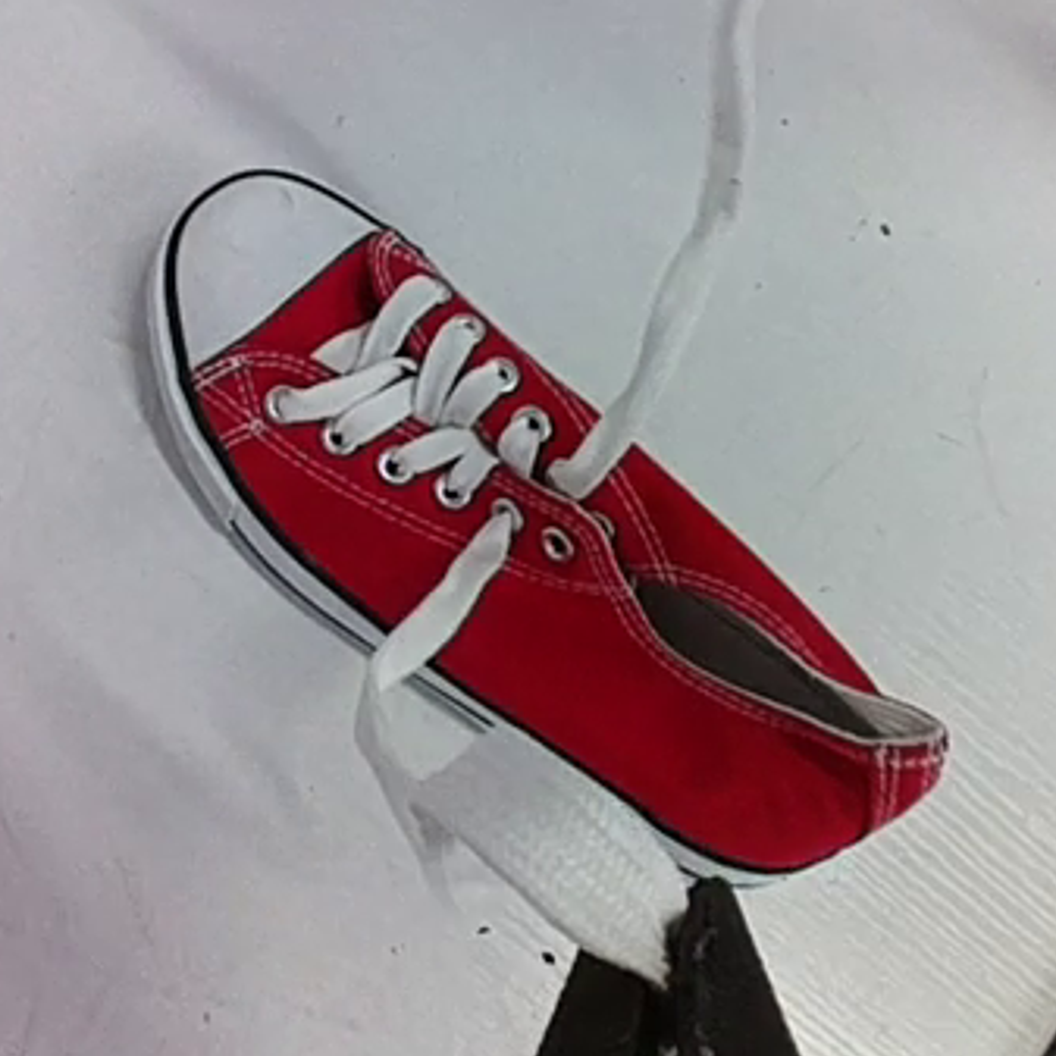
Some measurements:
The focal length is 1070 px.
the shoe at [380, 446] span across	8 cm
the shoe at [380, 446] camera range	26 cm
